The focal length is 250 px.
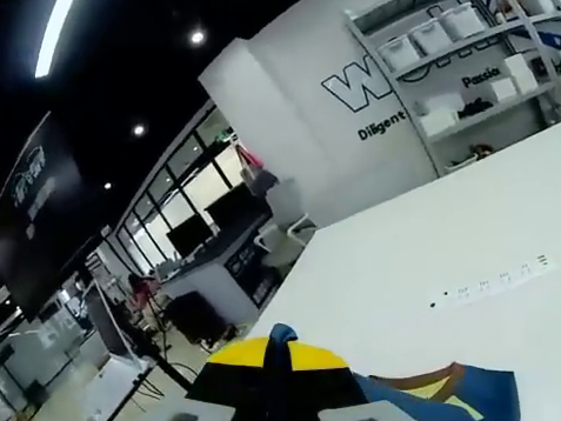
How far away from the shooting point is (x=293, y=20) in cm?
213.0

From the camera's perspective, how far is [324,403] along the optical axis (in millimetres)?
59

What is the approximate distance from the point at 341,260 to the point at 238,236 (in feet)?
5.748

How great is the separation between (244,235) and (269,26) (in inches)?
92.76

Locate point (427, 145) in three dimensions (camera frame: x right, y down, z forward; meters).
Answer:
(1.109, -0.509, 1.600)

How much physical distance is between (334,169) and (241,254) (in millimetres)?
1302

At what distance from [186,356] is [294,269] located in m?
2.156

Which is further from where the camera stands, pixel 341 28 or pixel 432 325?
pixel 341 28

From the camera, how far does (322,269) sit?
0.737m

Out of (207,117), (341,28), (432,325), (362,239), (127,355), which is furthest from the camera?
(207,117)

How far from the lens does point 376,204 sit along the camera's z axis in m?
1.034

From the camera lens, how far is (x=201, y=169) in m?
3.938

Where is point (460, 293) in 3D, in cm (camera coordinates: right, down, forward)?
(31.1, 13.5, 32.6)

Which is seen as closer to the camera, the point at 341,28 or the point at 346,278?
the point at 346,278

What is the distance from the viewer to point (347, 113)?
234.8cm

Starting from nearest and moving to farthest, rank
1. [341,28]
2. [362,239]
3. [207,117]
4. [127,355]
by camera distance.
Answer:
[127,355] < [362,239] < [341,28] < [207,117]

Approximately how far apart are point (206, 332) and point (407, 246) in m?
2.349

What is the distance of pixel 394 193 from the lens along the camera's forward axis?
98.9 cm

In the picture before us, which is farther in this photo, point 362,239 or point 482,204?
point 362,239

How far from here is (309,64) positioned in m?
2.283

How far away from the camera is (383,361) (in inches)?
12.27

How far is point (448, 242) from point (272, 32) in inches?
109.83

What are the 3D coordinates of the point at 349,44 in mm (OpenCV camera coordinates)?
(707, -1695, 2035)
